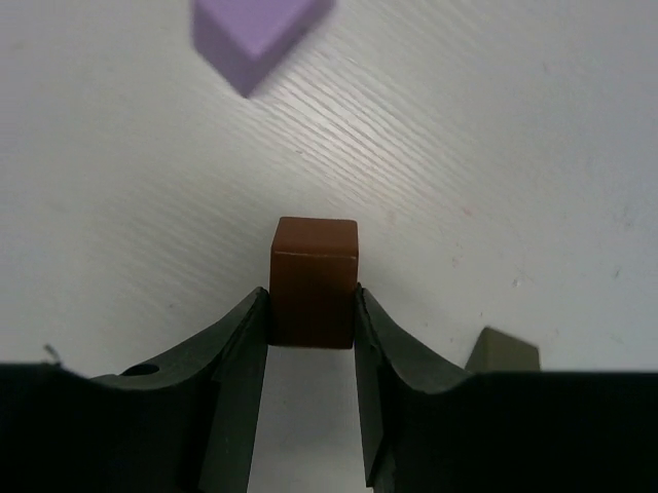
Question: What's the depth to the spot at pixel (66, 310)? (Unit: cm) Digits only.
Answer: 16.7

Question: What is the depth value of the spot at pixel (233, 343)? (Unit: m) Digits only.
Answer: 0.094

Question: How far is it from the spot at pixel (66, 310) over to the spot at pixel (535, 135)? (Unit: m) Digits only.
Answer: 0.212

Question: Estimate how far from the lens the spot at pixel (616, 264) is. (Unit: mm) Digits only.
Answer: 181

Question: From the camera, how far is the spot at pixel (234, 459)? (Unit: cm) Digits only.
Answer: 9.3

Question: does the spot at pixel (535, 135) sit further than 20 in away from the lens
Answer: no

